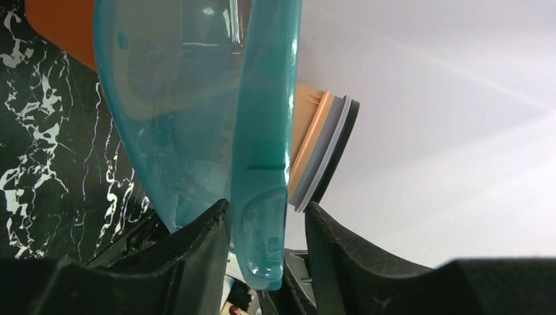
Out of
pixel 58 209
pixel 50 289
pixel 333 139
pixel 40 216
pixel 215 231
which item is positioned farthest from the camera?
pixel 333 139

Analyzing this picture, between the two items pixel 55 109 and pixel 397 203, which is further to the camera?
pixel 397 203

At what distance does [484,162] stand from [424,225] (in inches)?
8.49

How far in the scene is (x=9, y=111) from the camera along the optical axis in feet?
0.769

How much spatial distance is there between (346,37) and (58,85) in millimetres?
628

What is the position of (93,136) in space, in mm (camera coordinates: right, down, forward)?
(-218, -24, 343)

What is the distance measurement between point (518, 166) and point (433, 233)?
25.6 cm

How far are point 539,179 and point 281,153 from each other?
2.791ft

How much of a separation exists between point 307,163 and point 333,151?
0.150 ft

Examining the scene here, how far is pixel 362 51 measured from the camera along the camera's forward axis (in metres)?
0.728

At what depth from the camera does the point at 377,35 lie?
28.02 inches

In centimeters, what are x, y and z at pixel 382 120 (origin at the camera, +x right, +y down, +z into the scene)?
(26.6, -9.4, 76.1)

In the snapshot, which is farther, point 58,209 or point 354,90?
point 354,90

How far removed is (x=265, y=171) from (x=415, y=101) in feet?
2.332

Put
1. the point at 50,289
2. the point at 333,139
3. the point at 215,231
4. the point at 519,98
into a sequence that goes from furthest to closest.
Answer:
the point at 519,98 → the point at 333,139 → the point at 215,231 → the point at 50,289

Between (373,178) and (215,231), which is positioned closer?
(215,231)

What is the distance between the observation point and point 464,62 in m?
0.685

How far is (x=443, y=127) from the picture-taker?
0.727 meters

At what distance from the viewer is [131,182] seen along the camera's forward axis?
0.474 meters

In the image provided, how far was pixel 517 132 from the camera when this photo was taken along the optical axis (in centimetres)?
68.7

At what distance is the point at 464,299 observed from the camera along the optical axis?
0.031 meters

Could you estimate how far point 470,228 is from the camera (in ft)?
2.538

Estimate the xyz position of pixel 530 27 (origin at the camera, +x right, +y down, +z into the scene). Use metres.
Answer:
(0.537, -0.277, 0.640)
